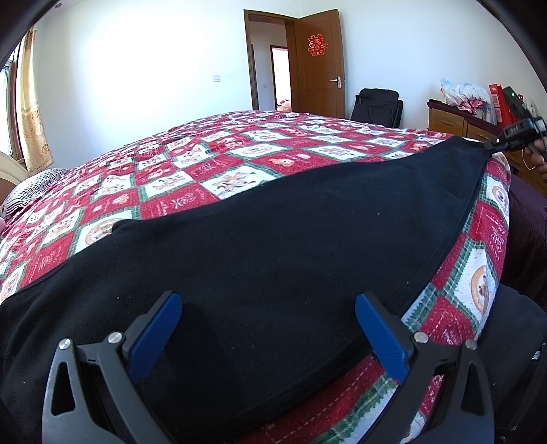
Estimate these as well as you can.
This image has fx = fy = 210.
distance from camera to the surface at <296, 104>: 271 centimeters
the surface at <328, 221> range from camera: 15 centimeters
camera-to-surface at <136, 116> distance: 163 centimeters
